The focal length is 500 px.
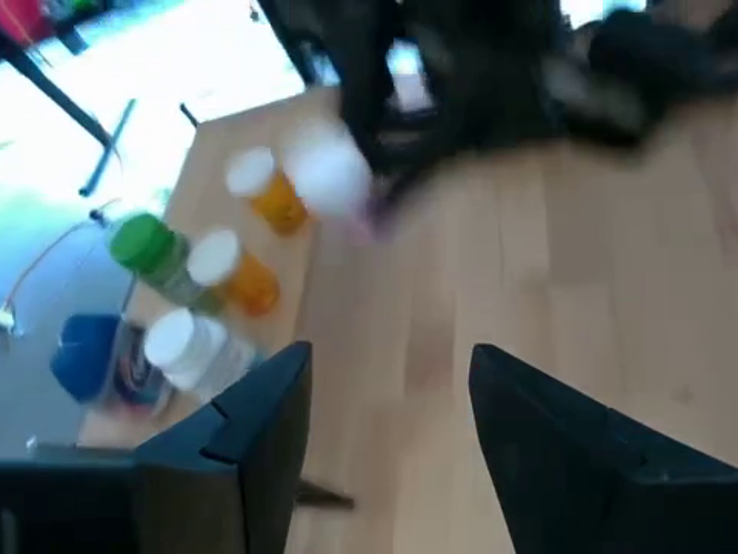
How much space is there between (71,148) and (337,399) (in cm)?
306.1

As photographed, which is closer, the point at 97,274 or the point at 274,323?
the point at 274,323

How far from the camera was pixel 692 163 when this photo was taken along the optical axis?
0.484 meters

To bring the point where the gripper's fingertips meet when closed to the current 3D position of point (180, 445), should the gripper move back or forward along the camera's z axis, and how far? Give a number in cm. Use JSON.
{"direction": "back", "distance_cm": 4.8}

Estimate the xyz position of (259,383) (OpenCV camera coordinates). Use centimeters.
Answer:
(-1.8, 1.8, 8.2)

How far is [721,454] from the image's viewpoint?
1.193ft

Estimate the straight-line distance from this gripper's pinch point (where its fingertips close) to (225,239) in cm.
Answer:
28.0

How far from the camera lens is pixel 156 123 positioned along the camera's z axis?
8.631ft

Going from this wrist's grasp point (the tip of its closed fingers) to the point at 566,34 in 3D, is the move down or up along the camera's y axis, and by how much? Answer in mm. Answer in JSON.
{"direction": "up", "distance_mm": 113}

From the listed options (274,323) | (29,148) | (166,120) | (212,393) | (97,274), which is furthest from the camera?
(29,148)

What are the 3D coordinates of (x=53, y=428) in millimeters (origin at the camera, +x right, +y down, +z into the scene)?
(-1151, 551, 1747)

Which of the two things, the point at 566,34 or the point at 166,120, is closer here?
the point at 566,34

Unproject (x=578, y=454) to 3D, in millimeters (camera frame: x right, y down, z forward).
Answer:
(27, 23, 64)

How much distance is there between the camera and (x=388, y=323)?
520 mm

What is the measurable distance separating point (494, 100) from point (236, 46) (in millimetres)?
2708

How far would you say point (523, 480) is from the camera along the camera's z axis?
0.081 m

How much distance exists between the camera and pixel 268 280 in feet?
1.292

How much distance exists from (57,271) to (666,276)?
2.519 metres

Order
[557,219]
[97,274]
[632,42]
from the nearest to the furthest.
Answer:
[632,42] → [557,219] → [97,274]

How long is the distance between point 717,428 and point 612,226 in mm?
195

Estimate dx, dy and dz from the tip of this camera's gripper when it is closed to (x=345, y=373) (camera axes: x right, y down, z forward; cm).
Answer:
(-3.1, 7.8, 40.0)

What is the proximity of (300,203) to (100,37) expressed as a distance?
2.953m

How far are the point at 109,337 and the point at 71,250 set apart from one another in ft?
7.721

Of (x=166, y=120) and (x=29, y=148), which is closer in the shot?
(x=166, y=120)

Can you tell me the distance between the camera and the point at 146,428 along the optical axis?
37.4 cm

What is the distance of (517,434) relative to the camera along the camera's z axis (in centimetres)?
8.2

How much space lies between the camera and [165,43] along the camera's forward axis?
2.782 meters
